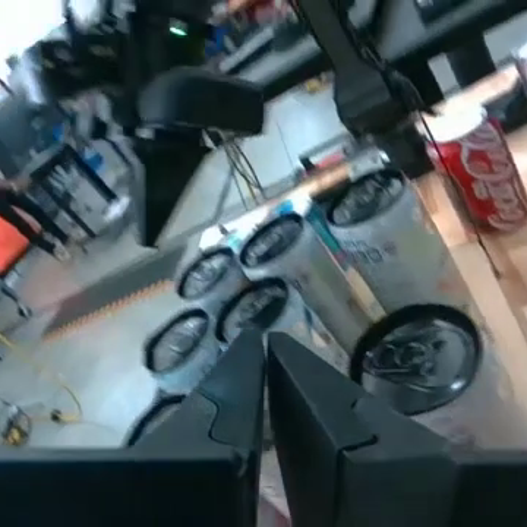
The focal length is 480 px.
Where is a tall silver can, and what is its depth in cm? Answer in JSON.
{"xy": [384, 232], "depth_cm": 27.9}
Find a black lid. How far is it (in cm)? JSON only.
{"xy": [273, 239], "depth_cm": 33.5}
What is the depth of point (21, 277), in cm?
534.3
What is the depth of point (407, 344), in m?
0.193
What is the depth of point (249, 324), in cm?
27.6
